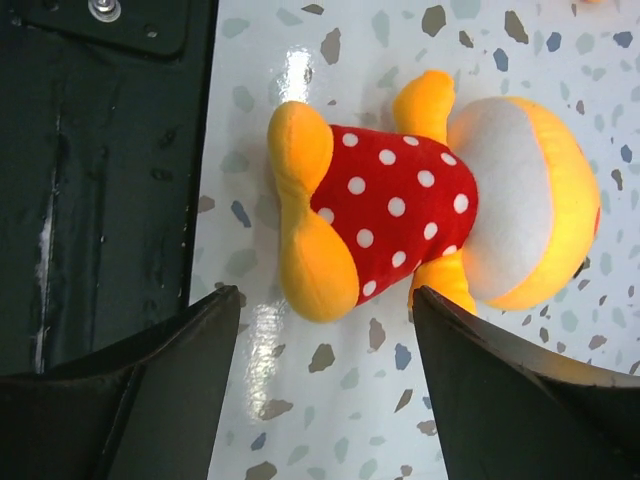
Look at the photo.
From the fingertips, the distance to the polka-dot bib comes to 5.7 centimetres.
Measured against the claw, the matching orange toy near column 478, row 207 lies right.
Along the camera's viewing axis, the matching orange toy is 18.4 centimetres out.
